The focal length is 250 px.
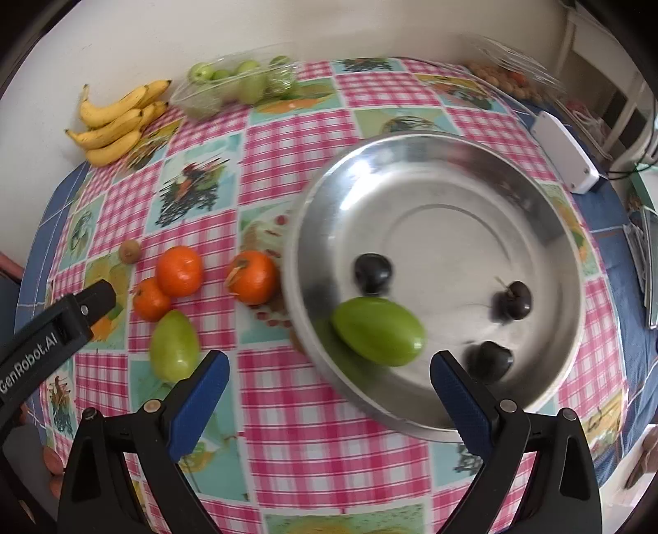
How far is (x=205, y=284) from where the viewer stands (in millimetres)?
188

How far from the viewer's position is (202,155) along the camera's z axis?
243 mm

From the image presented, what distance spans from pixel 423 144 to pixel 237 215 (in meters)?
0.173

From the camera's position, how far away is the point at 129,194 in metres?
0.245

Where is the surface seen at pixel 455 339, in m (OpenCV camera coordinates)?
(0.087, 0.039, 0.154)

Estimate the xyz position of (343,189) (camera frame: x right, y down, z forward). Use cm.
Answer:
(1.2, -7.1, 18.3)

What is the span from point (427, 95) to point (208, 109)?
0.954 ft

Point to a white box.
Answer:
[566,152]

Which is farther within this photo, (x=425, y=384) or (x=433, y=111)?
(x=433, y=111)

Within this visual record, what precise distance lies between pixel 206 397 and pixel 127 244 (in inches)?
7.95

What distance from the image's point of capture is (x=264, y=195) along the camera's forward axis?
0.210m

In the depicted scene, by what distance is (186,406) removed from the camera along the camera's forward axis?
0.217 ft

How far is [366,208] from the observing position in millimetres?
191

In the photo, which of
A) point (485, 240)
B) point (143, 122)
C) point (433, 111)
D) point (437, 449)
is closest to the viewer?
point (437, 449)

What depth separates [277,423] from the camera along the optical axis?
147 millimetres

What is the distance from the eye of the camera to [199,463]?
0.448 ft

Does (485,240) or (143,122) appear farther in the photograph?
(143,122)

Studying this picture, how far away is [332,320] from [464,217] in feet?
0.455

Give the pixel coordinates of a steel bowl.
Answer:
(543,230)

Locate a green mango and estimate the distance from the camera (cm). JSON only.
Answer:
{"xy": [378, 331], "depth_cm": 13.3}
